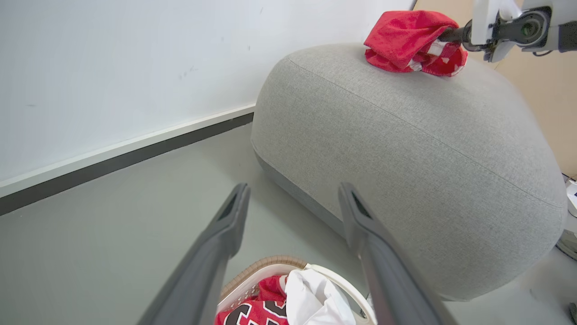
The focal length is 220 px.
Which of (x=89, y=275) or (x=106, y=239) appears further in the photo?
(x=106, y=239)

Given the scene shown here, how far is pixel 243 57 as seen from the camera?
0.614 metres

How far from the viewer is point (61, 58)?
33.1cm

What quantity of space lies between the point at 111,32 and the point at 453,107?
0.591 metres

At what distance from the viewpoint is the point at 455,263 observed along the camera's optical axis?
327 mm

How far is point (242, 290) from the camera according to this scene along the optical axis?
282 millimetres

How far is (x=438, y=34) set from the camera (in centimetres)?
33.8

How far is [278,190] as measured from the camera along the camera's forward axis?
592 mm

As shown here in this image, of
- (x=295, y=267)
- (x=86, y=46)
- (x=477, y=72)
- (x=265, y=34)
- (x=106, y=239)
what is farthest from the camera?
(x=265, y=34)

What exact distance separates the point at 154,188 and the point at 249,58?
43.9 centimetres

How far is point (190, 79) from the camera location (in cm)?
53.3

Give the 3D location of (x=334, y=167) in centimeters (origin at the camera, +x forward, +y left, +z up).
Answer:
(39.0, -8.1, 1.0)

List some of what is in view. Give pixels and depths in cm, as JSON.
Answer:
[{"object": "red garment", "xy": [405, 41], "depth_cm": 34.3}, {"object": "dark skirting", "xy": [127, 160], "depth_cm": 51.7}, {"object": "basket", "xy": [265, 264], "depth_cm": 29.5}]

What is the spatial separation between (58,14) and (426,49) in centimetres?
58.5

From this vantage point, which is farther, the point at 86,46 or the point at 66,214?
the point at 66,214

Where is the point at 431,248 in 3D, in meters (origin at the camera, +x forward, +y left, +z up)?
(0.339, -0.225, -0.120)

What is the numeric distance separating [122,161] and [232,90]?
34.8 cm

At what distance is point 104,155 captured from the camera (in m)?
0.463
